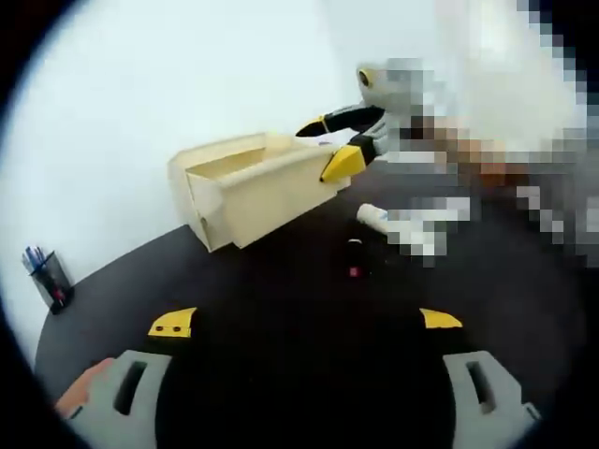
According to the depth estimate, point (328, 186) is 205 mm from the camera.
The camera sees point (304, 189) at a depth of 182 mm.
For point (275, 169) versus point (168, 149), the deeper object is point (168, 149).
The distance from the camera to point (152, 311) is 155 mm.
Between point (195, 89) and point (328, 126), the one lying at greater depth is point (195, 89).
